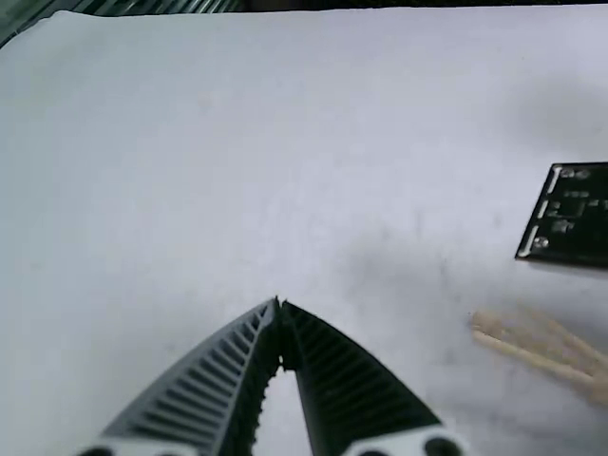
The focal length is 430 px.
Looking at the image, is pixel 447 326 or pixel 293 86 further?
pixel 293 86

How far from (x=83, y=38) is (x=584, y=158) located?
18.07 inches

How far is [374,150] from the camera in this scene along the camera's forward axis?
288mm

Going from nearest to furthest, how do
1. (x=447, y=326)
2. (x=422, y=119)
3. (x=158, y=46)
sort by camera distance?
(x=447, y=326)
(x=422, y=119)
(x=158, y=46)

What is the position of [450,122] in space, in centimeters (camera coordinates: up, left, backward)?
(6.8, -10.6, -29.3)

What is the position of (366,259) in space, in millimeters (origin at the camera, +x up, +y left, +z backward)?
(-20, -40, -240)

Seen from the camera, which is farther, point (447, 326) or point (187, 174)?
point (187, 174)

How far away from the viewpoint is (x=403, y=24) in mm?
374

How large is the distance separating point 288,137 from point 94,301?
0.165m

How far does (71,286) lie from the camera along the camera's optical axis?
0.258 meters

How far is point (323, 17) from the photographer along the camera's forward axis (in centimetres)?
40.2

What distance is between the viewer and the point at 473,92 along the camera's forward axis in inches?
12.08

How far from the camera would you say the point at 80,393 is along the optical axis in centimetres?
22.0

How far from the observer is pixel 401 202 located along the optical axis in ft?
0.850

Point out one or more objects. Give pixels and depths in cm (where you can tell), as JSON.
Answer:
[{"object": "held chopsticks", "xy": [541, 346], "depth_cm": 19.9}, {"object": "black board", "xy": [570, 214]}]

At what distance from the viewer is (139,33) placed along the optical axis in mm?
436

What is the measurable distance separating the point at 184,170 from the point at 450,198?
0.178 metres

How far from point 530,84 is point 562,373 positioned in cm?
20.3
